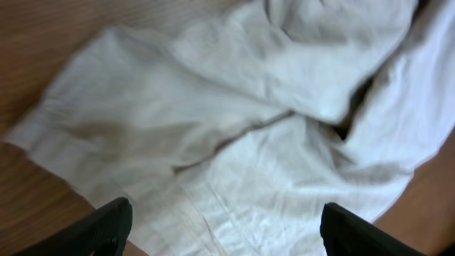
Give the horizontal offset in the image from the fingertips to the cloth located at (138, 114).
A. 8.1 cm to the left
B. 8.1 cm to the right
A. 8.1 cm to the left
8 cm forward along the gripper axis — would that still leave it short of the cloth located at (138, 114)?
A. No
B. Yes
B. Yes
